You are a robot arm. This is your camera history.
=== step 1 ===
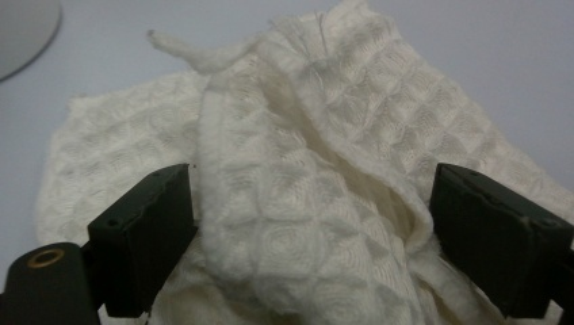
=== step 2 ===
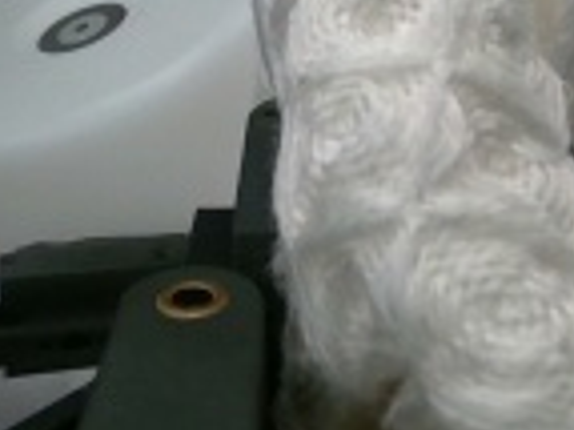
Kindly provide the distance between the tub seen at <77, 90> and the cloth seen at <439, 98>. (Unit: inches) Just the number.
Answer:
3.9
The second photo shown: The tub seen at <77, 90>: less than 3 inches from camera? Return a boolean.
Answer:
false
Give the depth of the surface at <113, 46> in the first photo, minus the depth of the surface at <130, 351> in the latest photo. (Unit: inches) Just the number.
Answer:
3.4
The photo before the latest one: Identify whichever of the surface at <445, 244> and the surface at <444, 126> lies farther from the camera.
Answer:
surface at <444, 126>
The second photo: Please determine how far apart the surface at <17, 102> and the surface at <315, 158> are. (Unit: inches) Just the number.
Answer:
4.0
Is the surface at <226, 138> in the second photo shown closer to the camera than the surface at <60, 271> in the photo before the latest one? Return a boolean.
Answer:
false
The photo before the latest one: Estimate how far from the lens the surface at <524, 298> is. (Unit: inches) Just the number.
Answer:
2.6
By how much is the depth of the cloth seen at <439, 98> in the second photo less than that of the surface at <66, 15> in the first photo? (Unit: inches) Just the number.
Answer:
3.7
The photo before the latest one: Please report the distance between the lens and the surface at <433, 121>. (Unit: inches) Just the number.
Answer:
4.4
